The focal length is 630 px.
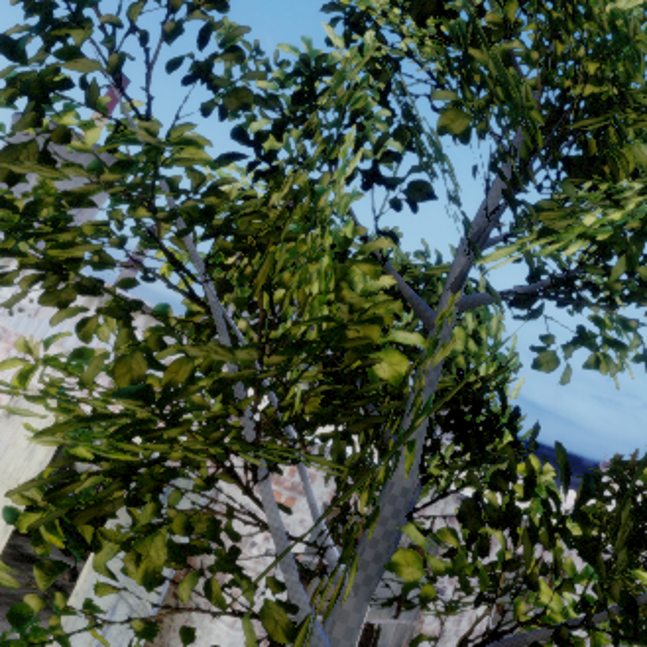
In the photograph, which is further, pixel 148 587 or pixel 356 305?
pixel 148 587

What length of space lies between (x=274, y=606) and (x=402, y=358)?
146 centimetres

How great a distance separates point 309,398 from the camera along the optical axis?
154 inches

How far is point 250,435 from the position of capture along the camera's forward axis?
3.51 meters

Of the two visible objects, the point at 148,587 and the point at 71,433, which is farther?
the point at 148,587

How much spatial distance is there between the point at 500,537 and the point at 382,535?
2.73ft

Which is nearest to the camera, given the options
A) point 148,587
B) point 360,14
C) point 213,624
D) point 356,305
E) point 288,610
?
point 356,305

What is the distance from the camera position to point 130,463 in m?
2.74

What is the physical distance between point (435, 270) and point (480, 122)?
2.02 metres

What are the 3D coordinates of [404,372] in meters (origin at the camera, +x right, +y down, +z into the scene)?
(0.52, 0.27, 3.87)

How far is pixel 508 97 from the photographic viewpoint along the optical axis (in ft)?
10.6

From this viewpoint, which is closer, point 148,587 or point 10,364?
point 148,587

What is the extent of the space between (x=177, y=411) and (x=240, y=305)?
4.74ft

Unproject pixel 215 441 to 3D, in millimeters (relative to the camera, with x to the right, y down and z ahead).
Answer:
(-415, 464, 2851)

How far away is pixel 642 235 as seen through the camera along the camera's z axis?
13.0 ft

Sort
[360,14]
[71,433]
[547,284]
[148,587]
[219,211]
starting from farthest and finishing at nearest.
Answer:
[360,14] → [547,284] → [219,211] → [148,587] → [71,433]

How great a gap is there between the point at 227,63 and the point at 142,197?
4.48 m

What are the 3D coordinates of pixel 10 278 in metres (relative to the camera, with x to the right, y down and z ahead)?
(-1.15, -0.20, 2.64)

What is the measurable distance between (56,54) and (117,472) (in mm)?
1586

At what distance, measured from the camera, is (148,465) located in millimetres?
2822

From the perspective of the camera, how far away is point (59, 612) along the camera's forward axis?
10.1ft

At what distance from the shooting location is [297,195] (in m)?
2.72

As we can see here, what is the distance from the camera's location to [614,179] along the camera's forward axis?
3669 millimetres
